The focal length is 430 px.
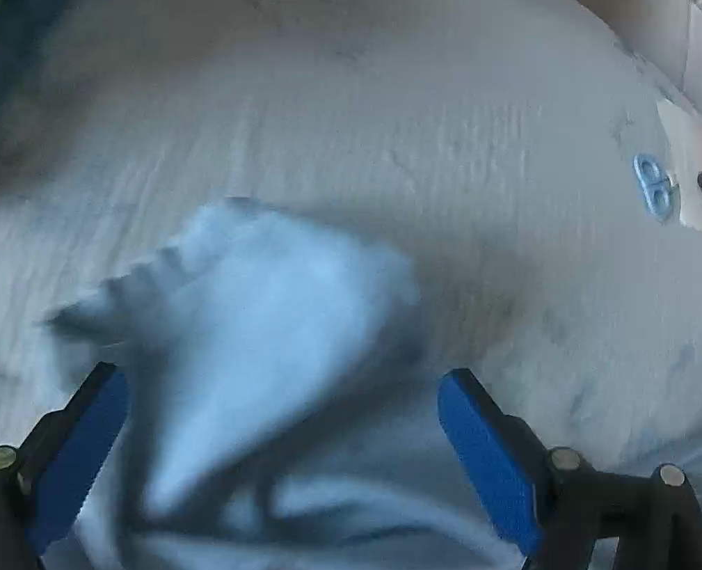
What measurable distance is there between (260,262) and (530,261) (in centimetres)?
16.9

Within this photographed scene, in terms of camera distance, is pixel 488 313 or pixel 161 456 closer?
pixel 161 456

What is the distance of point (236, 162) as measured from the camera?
8.18 inches

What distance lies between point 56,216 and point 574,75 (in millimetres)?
407

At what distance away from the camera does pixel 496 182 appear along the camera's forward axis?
256mm

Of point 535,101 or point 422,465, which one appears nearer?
point 422,465

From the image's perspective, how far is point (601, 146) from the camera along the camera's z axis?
0.302 metres

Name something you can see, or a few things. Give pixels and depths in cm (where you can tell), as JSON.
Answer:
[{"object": "counter", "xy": [350, 75], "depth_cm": 23.7}, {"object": "crumpled light-blue garment", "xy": [280, 326]}]

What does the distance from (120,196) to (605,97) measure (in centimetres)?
40.5

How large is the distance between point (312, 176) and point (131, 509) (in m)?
0.190

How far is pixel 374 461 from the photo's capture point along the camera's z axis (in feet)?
0.647

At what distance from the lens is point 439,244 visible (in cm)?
23.5

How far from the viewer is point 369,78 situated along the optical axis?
0.241m

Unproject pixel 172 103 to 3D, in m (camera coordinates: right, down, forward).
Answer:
(-0.095, -0.099, 0.202)

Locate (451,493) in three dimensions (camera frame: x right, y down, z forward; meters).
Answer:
(0.056, 0.108, 0.199)

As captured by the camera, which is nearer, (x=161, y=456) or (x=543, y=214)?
(x=161, y=456)

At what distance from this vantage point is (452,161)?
0.814 ft

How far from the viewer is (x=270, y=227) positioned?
0.189m
